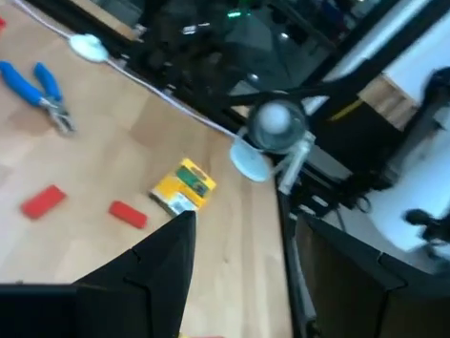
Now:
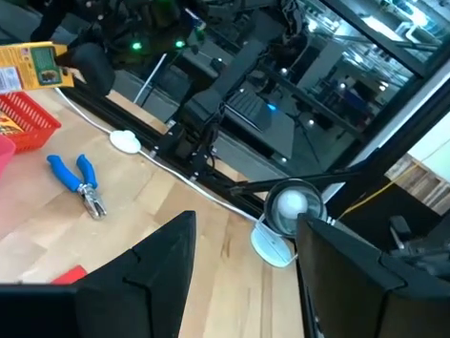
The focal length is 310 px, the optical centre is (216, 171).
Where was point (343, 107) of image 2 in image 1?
[318, 19]
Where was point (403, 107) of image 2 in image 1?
[380, 20]
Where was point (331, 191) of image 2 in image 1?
[313, 105]
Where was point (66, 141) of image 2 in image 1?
[16, 45]
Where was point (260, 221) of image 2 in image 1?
[240, 136]
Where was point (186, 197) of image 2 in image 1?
[162, 112]
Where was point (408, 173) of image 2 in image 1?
[377, 90]
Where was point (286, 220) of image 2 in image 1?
[266, 135]
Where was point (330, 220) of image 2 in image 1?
[308, 135]
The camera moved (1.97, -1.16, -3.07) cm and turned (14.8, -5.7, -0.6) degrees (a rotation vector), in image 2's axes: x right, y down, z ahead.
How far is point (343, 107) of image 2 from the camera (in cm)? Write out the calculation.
Match in image 1: (318, 19)
Lens distortion: small
Without the rotation = (318, 19) rotated by (-14.8, 5.7, 0.6) degrees = (344, 106)
Shift in x = 344 - 343 = 1 px, too small to triangulate
Estimated depth ≈ 347.1 cm
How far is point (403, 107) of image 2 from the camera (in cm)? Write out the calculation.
Match in image 1: (380, 20)
Lens distortion: small
Without the rotation = (380, 20) rotated by (-14.8, 5.7, 0.6) degrees = (406, 106)
Shift in x = 406 - 403 = 3 px, too small to triangulate
Estimated depth ≈ 338.1 cm
